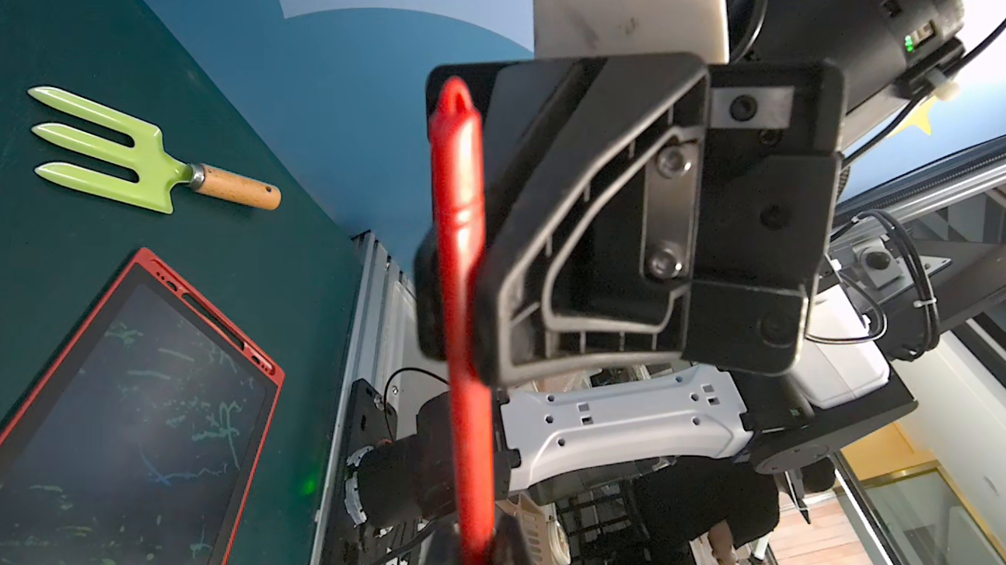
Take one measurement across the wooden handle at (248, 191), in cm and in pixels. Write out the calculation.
Real span ≈ 7.7 cm
Endpoints: (193, 176), (280, 200)
Span in pixels = √((280 - 193)² + (200 - 176)²) = 90 px
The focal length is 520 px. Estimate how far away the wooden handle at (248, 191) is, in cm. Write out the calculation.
Distance = focal length · real span / span in pixels = 520 · 7.7 / 90 = 44.5 cm
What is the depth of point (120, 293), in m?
0.325
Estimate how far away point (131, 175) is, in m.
0.369
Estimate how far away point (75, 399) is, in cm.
27.8
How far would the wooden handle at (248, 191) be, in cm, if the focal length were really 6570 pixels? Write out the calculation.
Distance = focal length · real span / span in pixels = 6570 · 7.7 / 90 = 562.1 cm
